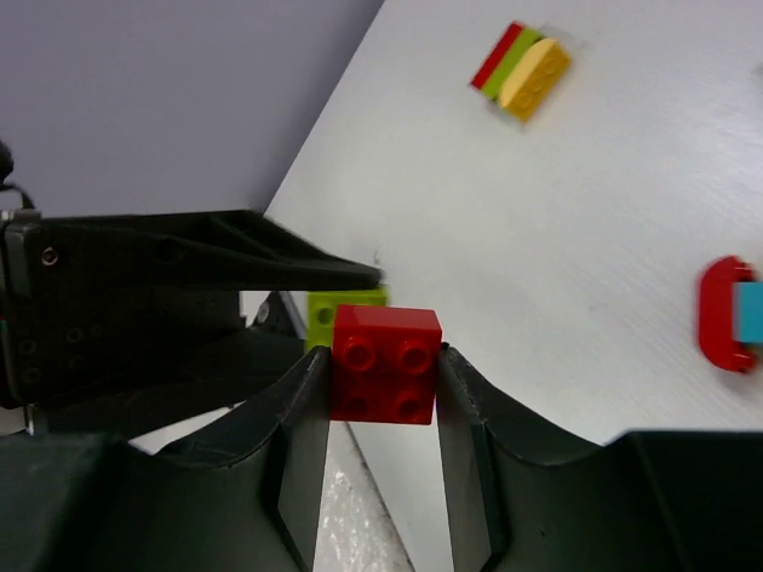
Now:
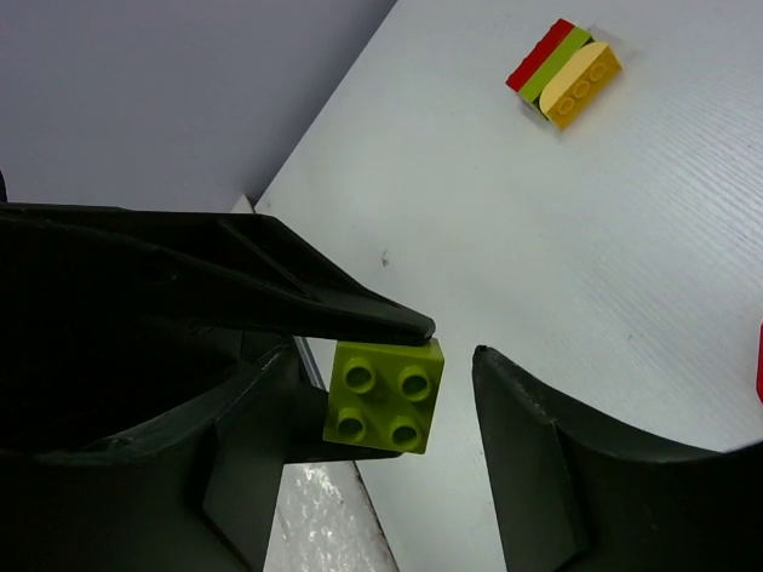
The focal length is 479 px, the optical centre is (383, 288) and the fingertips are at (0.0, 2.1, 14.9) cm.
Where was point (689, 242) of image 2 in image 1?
[640, 215]
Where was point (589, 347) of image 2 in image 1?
[559, 320]
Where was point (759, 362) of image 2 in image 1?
[700, 320]
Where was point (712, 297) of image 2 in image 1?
[661, 263]
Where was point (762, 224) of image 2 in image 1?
[702, 192]
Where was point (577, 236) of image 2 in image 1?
[542, 219]
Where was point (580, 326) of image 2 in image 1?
[551, 302]
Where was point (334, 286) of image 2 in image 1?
[303, 254]
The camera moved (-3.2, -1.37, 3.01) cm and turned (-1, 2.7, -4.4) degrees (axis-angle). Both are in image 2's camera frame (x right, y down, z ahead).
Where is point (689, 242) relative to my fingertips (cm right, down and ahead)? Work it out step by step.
Same point in image 1: (640, 215)
Lens distortion: small
With the camera's turn undone = (640, 215) rotated by (1, -2.7, 4.4) degrees = (617, 227)
Disparity in x = 617 − 689 = -72 px
Pixels from centre = 617 − 383 = 234 px
Depth = (focal length × move right − pixels from centre × move ahead) ÷ disparity = (479 × (-3.2) − 234 × 3.01) ÷ (-72) = (-1532.8 − 704.34) ÷ (-72) = -2237.14 ÷ (-72) = 31.1 cm
Right of the camera ≈ 20.2 cm
Down from the camera ≈ -3.0 cm
From the fingertips = (right, down, depth) − fingertips = (20.2, -3.0, 31.1) − (0.0, 2.1, 14.9) = (20.2, -5.1, 16.2) cm
Would closing now pinch that exact spot? no
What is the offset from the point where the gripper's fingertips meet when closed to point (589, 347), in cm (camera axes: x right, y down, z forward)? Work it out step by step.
Same point in image 1: (559, 320)
Lens distortion: small
With the camera's turn undone = (559, 320) rotated by (1, -2.7, 4.4) degrees = (531, 323)
Disparity in x = 531 − 589 = -58 px
Pixels from centre = 531 − 383 = 148 px
Depth = (focal length × move right − pixels from centre × move ahead) ÷ disparity = (479 × (-3.2) − 148 × 3.01) ÷ (-58) = (-1532.8 − 445.48) ÷ (-58) = -1978.28 ÷ (-58) = 34.1 cm
Right of the camera = (x − centre x) × depth ÷ focal length = (589 − 383) × 34.1 ÷ 479 = 14.7 cm
Down from the camera = (y − centre y) × depth ÷ focal length = (347 − 288) × 34.1 ÷ 479 = 4.2 cm
From the fingertips = (right, down, depth) − fingertips = (14.7, 4.2, 34.1) − (0.0, 2.1, 14.9) = (14.7, 2.1, 19.2) cm
Would closing now pinch that exact spot? no
